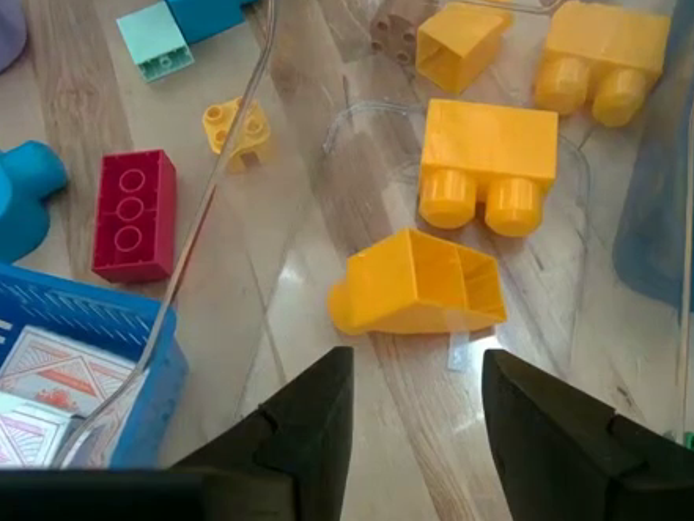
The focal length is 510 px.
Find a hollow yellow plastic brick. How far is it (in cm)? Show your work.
Pixel: (603, 52)
Edges: (545, 48), (660, 77)
Apparent size = √((660 − 545)² + (77 − 48)²) = 119 px
Real size ≈ 6.0 cm
Depth = focal length × real size ÷ apparent size = 510 × 6.0 ÷ 119 = 25.7 cm
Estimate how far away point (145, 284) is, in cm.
26.1
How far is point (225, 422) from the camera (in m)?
0.24
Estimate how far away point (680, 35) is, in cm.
26.2
